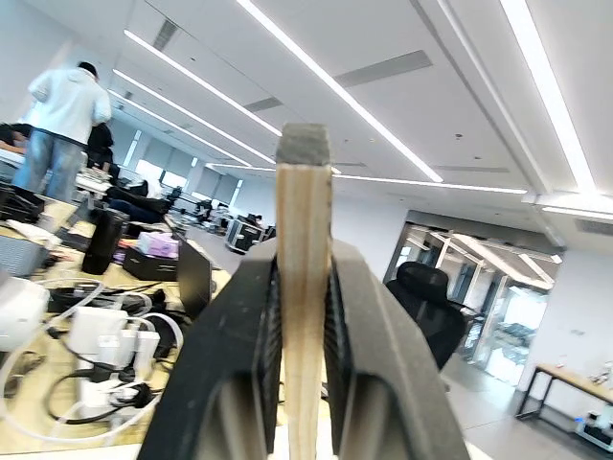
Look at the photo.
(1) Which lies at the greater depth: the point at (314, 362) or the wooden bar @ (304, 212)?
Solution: I'd go with the point at (314, 362).
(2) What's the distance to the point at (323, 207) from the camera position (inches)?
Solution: Somewhere near 2.7in.
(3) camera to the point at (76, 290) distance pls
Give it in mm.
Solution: The point at (76, 290) sits about 736mm away.
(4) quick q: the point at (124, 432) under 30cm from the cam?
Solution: no
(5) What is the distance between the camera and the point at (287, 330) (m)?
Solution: It's roughly 0.084m from the lens.
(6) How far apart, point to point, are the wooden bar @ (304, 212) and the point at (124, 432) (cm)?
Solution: Close to 52.8cm.
